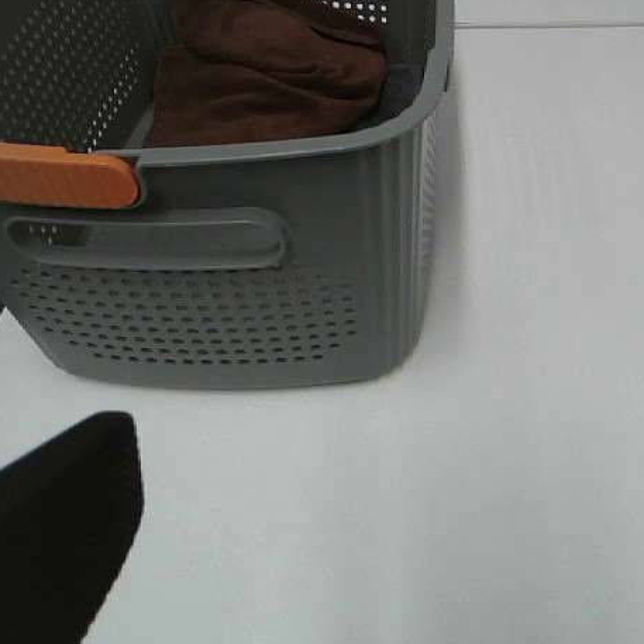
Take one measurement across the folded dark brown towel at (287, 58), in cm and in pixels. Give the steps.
Actual size ≈ 17.0 cm
Endpoints: (158, 58), (386, 58)
Size in pixels = 386 − 158 = 228 px
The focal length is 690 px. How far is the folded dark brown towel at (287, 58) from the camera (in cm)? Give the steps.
Distance = focal length × actual size ÷ size in pixels = 690 × 17.0 ÷ 228 = 51.4 cm
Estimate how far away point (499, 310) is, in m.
0.415
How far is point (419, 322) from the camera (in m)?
0.393
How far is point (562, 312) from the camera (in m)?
0.412
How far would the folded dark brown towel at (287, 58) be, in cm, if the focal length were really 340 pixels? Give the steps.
Distance = focal length × actual size ÷ size in pixels = 340 × 17.0 ÷ 228 = 25.4 cm
